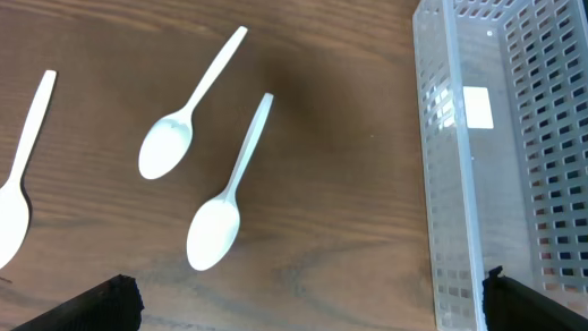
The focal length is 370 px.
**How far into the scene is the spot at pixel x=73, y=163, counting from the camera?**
12.3 inches

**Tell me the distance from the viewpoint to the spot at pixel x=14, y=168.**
12.0 inches

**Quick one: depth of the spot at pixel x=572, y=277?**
11.5 inches

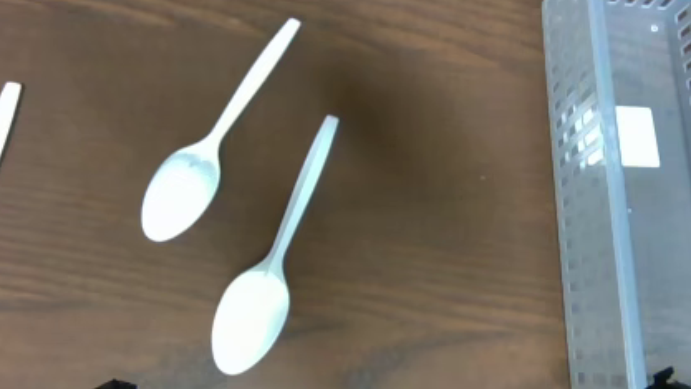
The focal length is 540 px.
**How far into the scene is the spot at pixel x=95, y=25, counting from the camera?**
14.1 inches

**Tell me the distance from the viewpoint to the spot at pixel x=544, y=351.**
12.4 inches

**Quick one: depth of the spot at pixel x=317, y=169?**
13.3 inches

